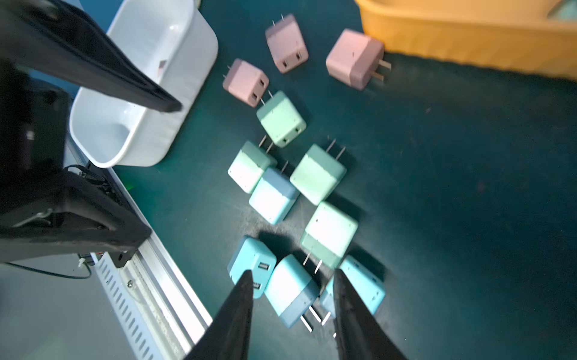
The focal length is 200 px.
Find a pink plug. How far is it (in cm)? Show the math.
Location: (245, 83)
Opposite edges: (228, 72), (264, 92)
Size in the image = √((264 - 228)² + (92 - 72)²) = 41 px
True size ≈ 5.2 cm
Depth = focal length · true size / size in the image = 200 · 5.2 / 41 = 25.4 cm
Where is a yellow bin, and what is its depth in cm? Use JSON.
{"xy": [503, 35], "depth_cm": 15.0}
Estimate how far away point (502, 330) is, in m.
0.158
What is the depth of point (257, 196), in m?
0.222
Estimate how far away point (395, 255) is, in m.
0.190
